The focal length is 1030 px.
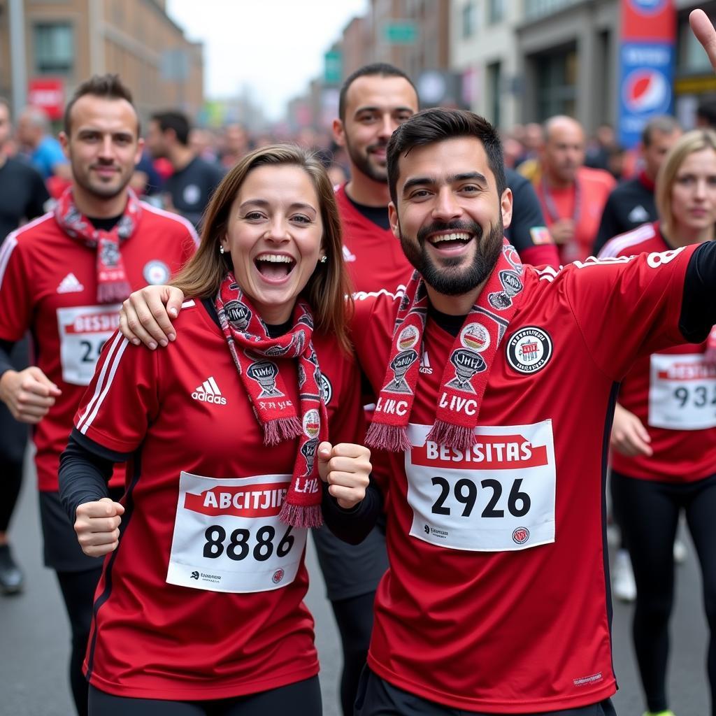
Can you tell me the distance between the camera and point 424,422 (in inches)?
99.4

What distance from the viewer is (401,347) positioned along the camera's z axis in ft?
8.41

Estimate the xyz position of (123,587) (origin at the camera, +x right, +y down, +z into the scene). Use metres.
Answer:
(-0.59, 0.58, 2.62)

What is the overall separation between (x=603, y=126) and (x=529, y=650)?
18038 mm

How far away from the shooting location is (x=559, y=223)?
6867mm

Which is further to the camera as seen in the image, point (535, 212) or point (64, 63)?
point (64, 63)

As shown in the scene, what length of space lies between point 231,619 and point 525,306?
3.51 ft

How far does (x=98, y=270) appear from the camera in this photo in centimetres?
394

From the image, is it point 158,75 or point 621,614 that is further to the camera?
point 158,75

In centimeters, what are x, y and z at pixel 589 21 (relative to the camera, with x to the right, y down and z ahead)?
(566, -823, 2527)

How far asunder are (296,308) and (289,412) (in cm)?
41

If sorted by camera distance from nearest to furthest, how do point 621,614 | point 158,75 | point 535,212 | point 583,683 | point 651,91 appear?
point 583,683 < point 535,212 < point 621,614 < point 651,91 < point 158,75

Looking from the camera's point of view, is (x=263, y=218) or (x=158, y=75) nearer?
(x=263, y=218)

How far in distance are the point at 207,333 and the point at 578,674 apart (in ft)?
4.05

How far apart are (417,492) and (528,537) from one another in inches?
11.5

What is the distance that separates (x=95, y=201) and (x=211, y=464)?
1.93 m

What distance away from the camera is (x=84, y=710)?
3.41 meters

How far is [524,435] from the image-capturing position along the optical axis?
246cm

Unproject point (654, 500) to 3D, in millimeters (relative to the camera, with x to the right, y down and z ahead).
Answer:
(1070, 516, 3734)

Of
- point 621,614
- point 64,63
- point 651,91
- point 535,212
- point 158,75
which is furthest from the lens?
point 158,75

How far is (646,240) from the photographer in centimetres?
400

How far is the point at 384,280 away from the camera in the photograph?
3.63 metres

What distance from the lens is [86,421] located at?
2.62 meters
